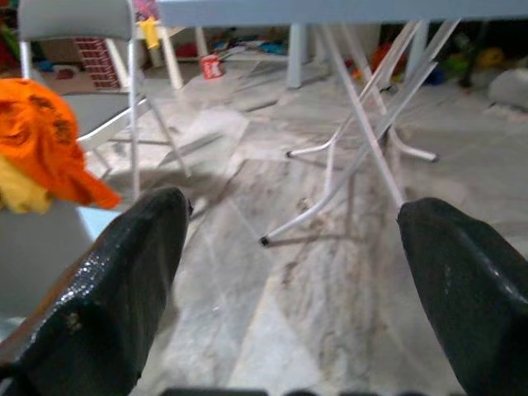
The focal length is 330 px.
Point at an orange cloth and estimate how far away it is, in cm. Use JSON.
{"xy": [39, 128], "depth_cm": 46.2}
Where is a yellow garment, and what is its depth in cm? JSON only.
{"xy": [22, 195], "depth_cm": 45.6}
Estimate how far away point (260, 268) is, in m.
1.011
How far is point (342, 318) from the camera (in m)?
0.872
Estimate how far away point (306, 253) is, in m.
1.038
